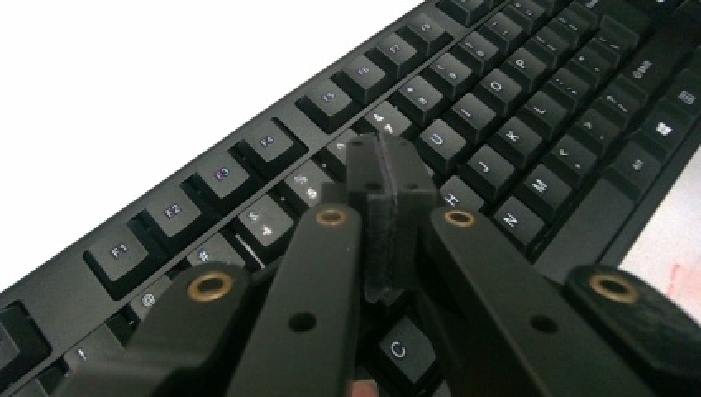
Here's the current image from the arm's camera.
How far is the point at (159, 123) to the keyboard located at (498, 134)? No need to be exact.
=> Somewhere around 14 cm.
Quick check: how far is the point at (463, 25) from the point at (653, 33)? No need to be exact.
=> Approximately 9 cm.
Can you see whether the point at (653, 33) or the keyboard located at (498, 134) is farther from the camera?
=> The point at (653, 33) is further away.
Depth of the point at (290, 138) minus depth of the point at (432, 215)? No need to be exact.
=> by 5 cm
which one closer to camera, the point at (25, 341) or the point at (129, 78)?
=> The point at (25, 341) is closest.
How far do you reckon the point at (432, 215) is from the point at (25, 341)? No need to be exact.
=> Close to 11 cm.
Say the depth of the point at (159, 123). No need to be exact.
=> It's 15 cm away.
